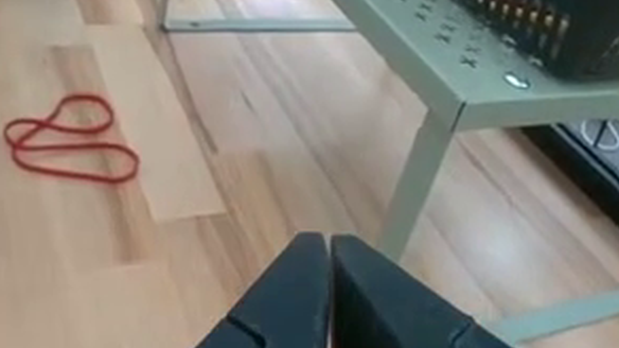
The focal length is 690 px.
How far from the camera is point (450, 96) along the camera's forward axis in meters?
0.225

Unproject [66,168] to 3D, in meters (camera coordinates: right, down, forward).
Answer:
(-0.134, -0.003, 0.371)

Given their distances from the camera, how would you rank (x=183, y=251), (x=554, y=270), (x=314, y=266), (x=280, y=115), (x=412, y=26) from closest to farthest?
(x=314, y=266) < (x=412, y=26) < (x=183, y=251) < (x=554, y=270) < (x=280, y=115)

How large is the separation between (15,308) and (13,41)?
0.745ft

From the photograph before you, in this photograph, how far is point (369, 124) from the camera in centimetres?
48.2

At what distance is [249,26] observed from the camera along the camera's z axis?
549 mm

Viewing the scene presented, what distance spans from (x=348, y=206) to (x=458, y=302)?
0.083m

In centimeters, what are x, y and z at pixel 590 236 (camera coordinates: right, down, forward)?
(17.6, 3.9, 44.4)

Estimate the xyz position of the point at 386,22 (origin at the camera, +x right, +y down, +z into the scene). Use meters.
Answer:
(0.028, -0.056, 0.253)

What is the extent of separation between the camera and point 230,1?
57.9cm

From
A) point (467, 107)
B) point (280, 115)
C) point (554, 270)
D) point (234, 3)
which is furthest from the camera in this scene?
point (234, 3)

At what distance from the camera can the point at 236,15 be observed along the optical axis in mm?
561

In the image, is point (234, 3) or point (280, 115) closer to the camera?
point (280, 115)

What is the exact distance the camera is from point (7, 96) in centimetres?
40.6

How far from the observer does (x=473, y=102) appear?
8.74 inches

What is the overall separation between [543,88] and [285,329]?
0.631ft

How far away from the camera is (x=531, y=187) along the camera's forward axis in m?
0.469

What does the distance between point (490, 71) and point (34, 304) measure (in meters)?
0.215

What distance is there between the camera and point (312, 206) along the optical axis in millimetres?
400

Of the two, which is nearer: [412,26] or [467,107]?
[467,107]

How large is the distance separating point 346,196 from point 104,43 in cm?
20.8

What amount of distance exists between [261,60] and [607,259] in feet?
0.888
